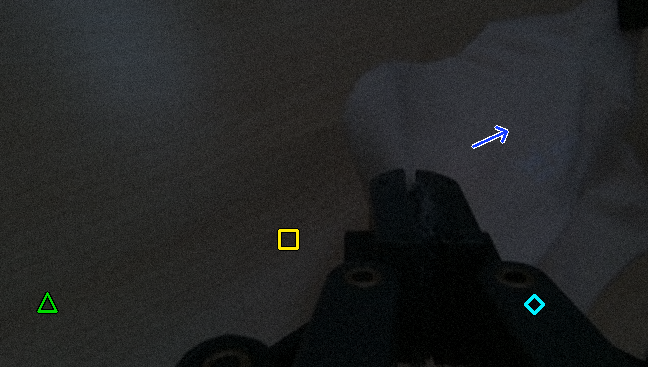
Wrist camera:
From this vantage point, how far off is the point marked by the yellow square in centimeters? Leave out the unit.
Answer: 17.7
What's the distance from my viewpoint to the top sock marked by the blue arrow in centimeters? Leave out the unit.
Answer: 15.5
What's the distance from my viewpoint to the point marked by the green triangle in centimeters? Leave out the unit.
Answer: 15.0
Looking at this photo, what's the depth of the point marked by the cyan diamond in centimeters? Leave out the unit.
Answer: 6.3
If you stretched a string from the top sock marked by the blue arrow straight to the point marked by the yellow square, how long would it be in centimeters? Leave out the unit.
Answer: 9.2
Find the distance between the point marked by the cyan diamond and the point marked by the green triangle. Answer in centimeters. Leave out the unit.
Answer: 15.0
